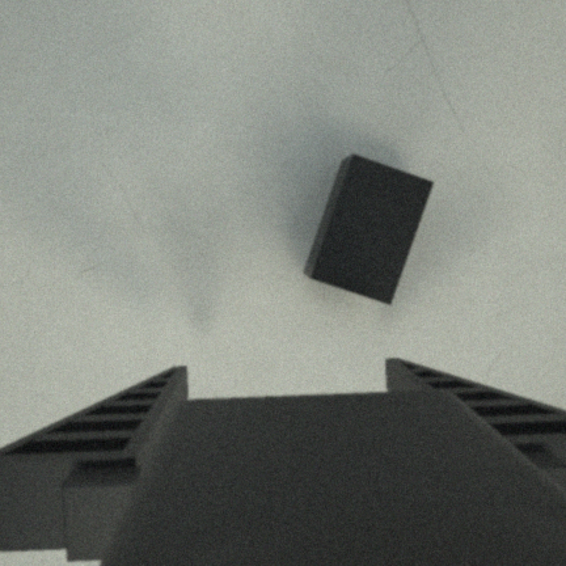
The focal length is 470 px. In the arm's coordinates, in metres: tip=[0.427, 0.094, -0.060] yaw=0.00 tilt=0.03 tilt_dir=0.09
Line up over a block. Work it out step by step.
Block: pixel (367, 228)
Spot straight below the gripper: (279, 353)
Error right in the image ~ 0.032 m
Error up in the image ~ 0.051 m
Image right, in the arm's axes = (cos(yaw), sin(yaw)) = (cos(0.00), sin(0.00)) = (1.000, 0.000)
Image up, in the arm's axes = (-sin(yaw), cos(yaw)) = (0.000, 1.000)
Move = error right * image right + error up * image up = 0.032 * (1.000, 0.000) + 0.051 * (0.000, 1.000) = (0.032, 0.051) m
Target = tip + move = (0.427, 0.094) + (0.032, 0.051) = (0.459, 0.145) m
Distance to move = sqrt(0.032**2 + 0.051**2) = 0.060 m
Lined up before the move (within 0.02 m)? 0.060 >= 0.02, so no
